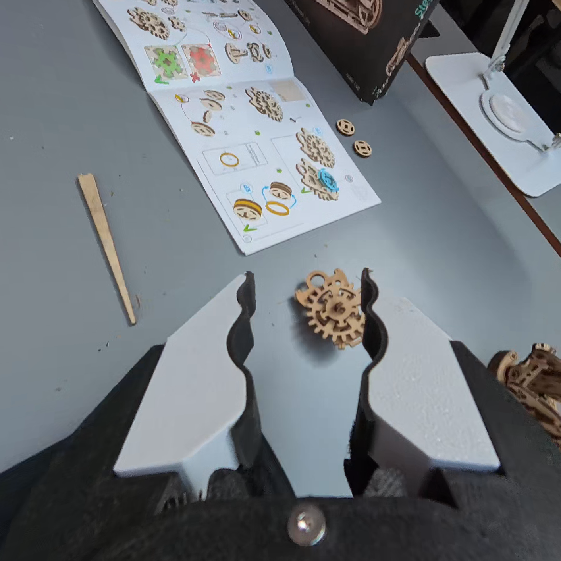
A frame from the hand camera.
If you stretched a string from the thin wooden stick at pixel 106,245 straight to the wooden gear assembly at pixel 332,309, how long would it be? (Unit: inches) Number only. 5.7
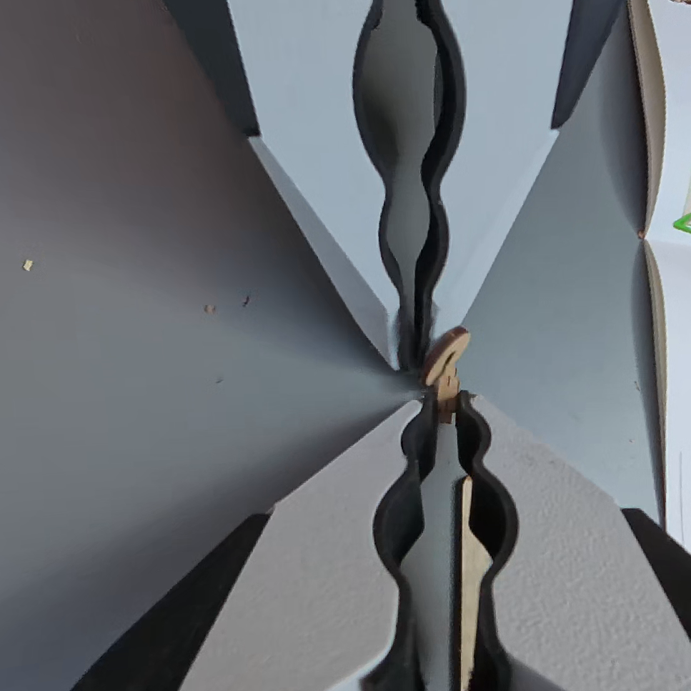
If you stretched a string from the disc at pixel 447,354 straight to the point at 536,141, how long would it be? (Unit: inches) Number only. 2.0
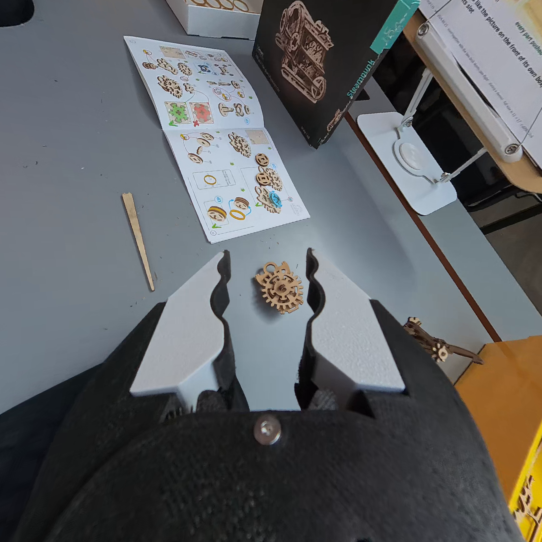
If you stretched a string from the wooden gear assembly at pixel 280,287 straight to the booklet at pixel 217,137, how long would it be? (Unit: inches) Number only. 8.3
